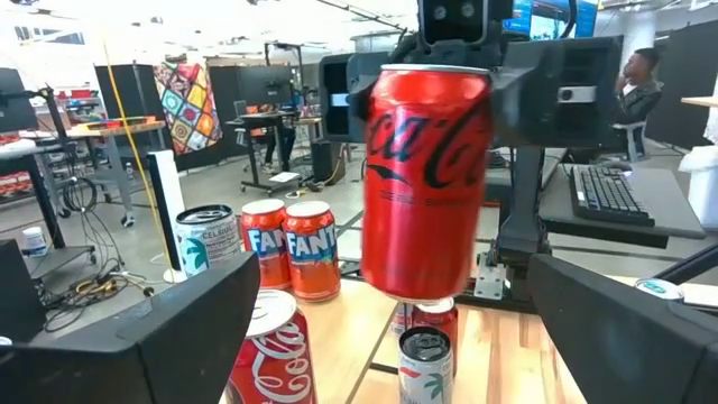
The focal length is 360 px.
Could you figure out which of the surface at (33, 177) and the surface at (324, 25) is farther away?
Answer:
surface at (324, 25)
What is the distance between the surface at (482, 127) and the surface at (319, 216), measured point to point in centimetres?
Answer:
30
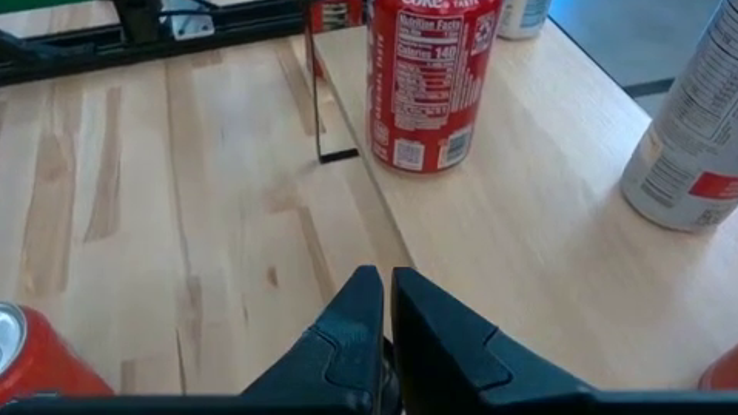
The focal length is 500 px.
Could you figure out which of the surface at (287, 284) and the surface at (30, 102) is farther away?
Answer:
surface at (30, 102)
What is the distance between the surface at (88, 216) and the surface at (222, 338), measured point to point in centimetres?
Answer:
20
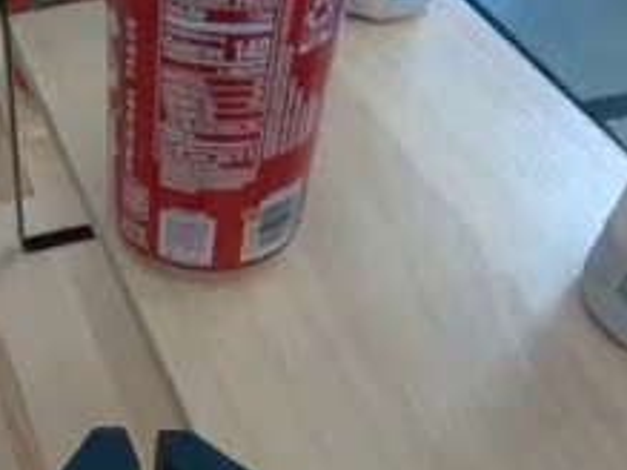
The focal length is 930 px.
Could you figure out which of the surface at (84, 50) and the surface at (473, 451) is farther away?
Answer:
surface at (84, 50)
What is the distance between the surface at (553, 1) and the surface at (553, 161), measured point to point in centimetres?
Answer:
221
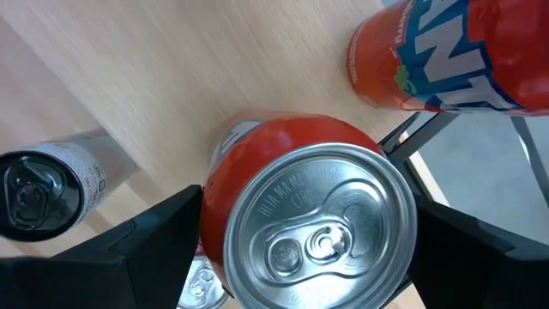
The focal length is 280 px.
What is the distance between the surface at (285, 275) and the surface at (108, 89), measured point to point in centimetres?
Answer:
15
